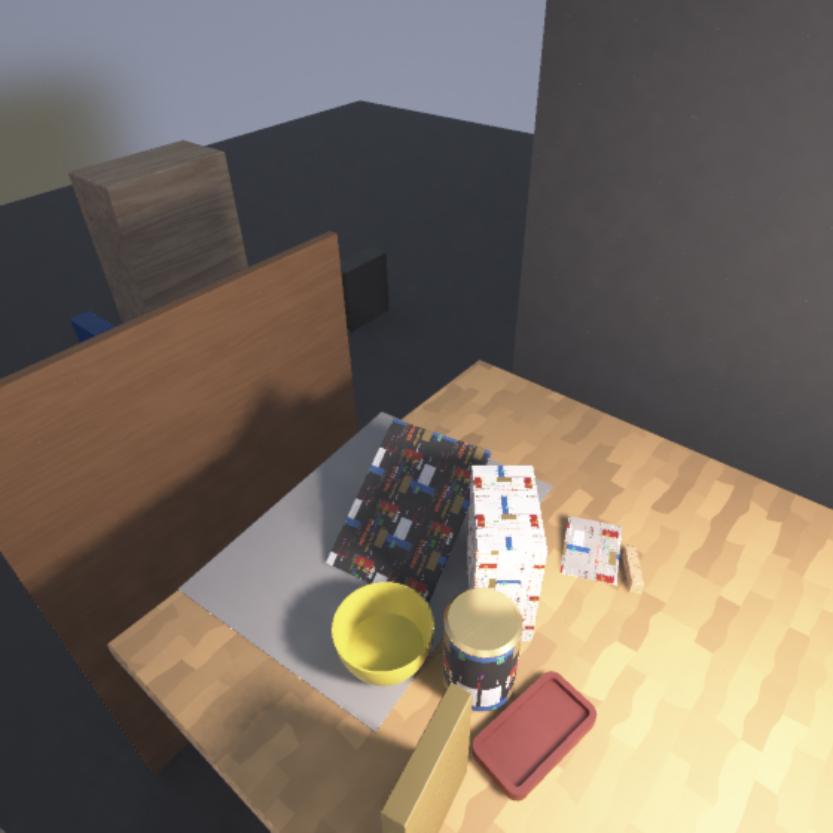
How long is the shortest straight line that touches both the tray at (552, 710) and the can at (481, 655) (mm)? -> 8
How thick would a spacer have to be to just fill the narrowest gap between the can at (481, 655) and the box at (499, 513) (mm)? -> 5
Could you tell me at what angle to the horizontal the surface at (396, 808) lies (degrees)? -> 1
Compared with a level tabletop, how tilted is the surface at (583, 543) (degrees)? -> 13
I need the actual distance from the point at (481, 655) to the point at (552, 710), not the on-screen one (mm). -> 125
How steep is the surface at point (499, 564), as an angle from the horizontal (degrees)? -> 90
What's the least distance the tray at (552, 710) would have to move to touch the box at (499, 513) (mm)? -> 43
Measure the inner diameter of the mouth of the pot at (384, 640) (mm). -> 102
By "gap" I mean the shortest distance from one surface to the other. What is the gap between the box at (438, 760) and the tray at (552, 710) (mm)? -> 13
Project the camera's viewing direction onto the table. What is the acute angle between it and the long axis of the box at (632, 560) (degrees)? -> 7
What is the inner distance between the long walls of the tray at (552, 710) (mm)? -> 50
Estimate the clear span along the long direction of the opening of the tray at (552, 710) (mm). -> 106
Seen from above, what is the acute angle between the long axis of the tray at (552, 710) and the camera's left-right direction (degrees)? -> 40
